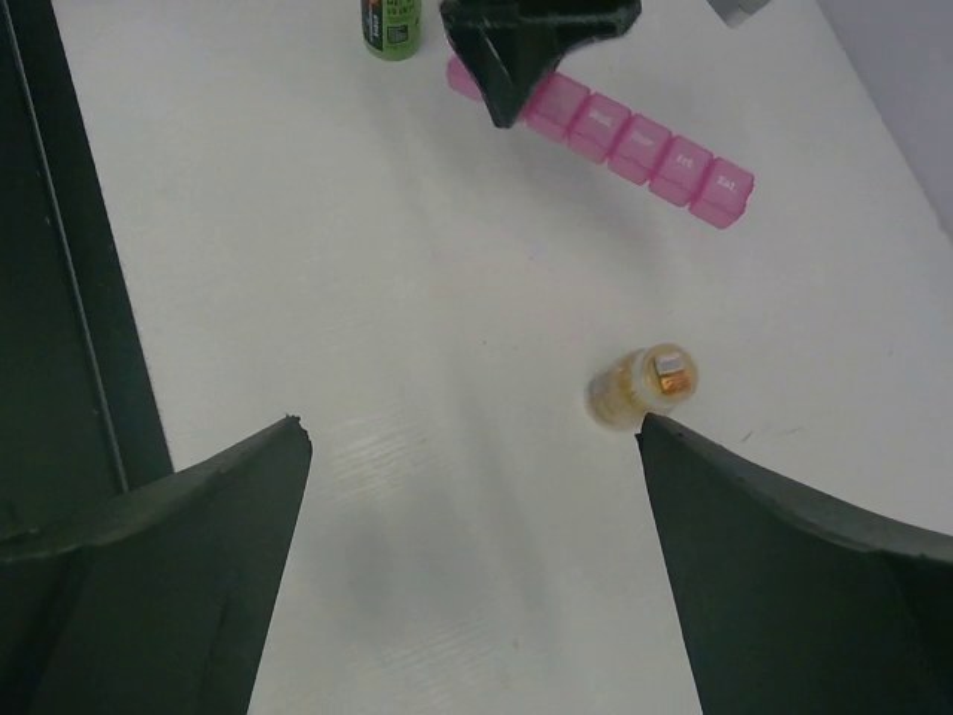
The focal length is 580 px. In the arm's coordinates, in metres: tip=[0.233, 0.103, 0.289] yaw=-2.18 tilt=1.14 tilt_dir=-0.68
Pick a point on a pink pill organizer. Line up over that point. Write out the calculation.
Pink pill organizer: pixel (600, 130)
Going straight down, the gripper lands at: (414, 487)
Offset right in the picture ≈ 0.095 m
Offset up in the picture ≈ 0.198 m
Picture right, in the arm's axes = (cos(yaw), sin(yaw)) = (cos(-2.18), sin(-2.18)) = (-0.572, -0.820)
Picture up, in the arm's axes = (-sin(yaw), cos(yaw)) = (0.820, -0.572)
Move = offset right × picture right + offset up × picture up = 0.095 × (-0.572, -0.820) + 0.198 × (0.820, -0.572) = (0.108, -0.191) m
Target = tip + move = (0.233, 0.103) + (0.108, -0.191) = (0.341, -0.088) m
Distance to move = √(0.108² + (-0.191)²) = 0.219 m
Lined up to begin with (within 0.02 m)? 0.219 ≥ 0.02, so no
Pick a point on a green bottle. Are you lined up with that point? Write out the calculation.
Green bottle: pixel (389, 26)
Going straight down, the gripper lands at: (414, 487)
Offset right in the picture ≈ -0.033 m
Offset up in the picture ≈ 0.361 m
Picture right, in the arm's axes = (cos(yaw), sin(yaw)) = (cos(-2.18), sin(-2.18)) = (-0.572, -0.820)
Picture up, in the arm's axes = (-sin(yaw), cos(yaw)) = (0.820, -0.572)
Move = offset right × picture right + offset up × picture up = -0.033 × (-0.572, -0.820) + 0.361 × (0.820, -0.572) = (0.315, -0.179) m
Target = tip + move = (0.233, 0.103) + (0.315, -0.179) = (0.548, -0.076) m
Distance to move = √(0.315² + (-0.179)²) = 0.362 m
Lined up (within 0.02 m)? 0.362 ≥ 0.02, so no
